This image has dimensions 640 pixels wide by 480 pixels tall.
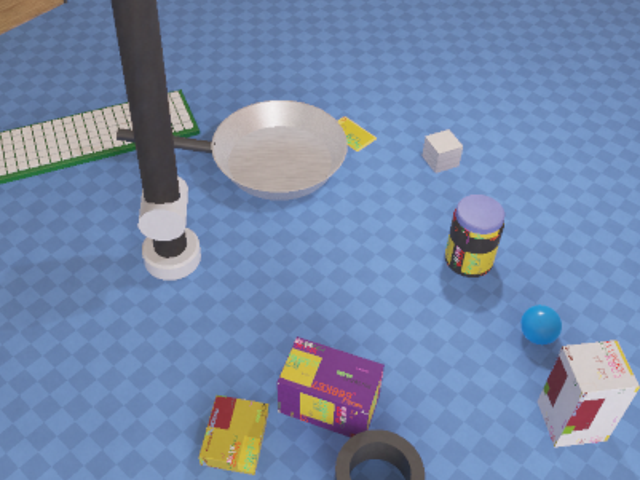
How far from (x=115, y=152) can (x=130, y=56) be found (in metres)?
0.502

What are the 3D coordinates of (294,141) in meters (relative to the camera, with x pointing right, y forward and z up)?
(-0.048, 1.430, 0.184)

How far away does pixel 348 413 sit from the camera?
1.015 metres

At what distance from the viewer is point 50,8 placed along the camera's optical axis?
1.698 metres

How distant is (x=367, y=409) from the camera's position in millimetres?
998

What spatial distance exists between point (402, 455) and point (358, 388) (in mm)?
97

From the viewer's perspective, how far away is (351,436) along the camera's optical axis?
1.055 metres

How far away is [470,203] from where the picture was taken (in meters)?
1.180

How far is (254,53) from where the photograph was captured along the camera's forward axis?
63.36 inches

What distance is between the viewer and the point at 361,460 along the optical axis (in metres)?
1.034

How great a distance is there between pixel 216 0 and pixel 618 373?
3.938 feet

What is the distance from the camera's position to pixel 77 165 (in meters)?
1.378

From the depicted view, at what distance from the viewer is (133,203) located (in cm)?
132.4

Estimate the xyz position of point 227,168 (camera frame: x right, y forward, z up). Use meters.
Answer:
(-0.165, 1.369, 0.128)

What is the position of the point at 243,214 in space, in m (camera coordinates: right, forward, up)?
(-0.130, 1.314, 0.044)
